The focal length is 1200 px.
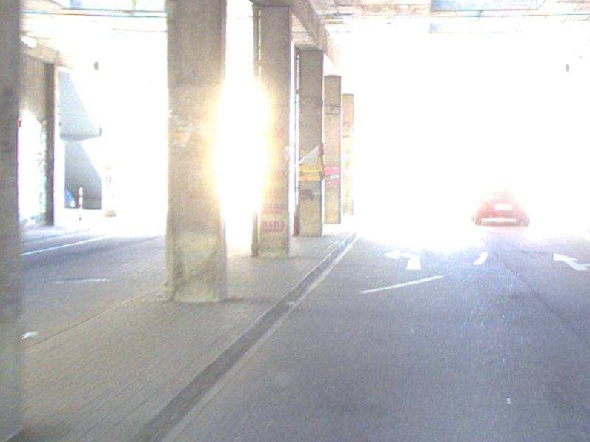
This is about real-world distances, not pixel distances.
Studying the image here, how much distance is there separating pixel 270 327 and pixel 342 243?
12.5 meters

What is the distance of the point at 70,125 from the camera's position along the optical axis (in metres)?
42.1

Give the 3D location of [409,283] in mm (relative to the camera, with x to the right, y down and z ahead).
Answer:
(1611, 851, 16903)

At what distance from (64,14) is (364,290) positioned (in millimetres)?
14046

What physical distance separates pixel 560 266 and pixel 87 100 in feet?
78.4

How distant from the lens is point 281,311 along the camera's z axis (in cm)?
1330

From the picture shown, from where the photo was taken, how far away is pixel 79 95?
1580 inches

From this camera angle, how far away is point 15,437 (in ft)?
21.7

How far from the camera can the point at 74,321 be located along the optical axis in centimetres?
1271

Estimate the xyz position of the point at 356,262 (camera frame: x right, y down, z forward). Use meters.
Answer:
(1.04, 0.68, 20.47)

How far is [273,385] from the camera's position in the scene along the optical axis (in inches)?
342

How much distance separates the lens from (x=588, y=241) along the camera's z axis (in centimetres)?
2747

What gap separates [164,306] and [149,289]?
310 centimetres

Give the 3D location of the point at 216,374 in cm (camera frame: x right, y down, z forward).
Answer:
(-57, 109, 910)

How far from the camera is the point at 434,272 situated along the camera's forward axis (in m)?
18.8

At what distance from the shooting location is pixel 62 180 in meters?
42.7
